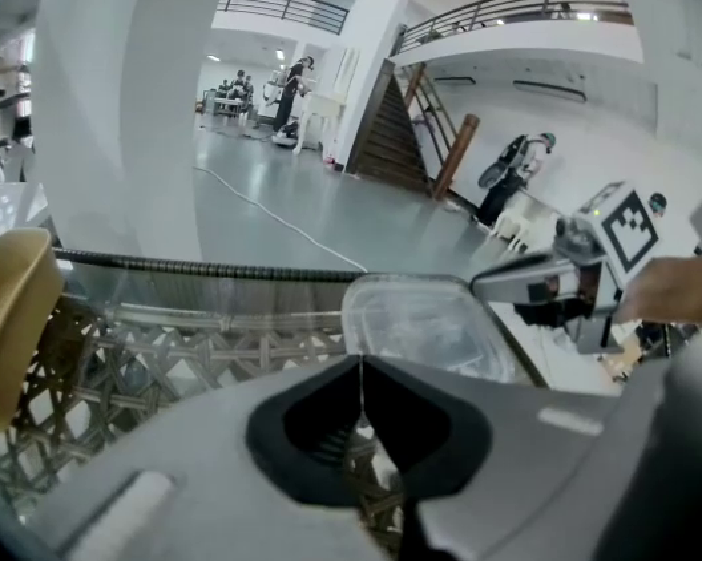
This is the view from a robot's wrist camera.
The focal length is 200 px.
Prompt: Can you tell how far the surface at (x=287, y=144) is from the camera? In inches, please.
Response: 85.9 inches.

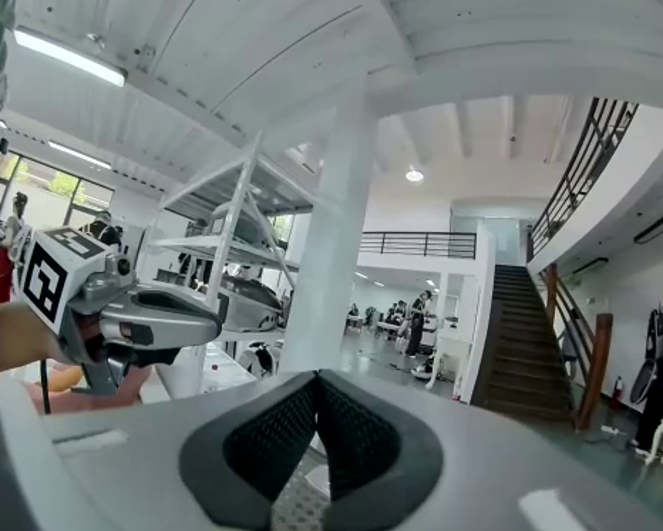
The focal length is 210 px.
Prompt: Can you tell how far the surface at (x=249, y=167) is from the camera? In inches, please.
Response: 36.7 inches.

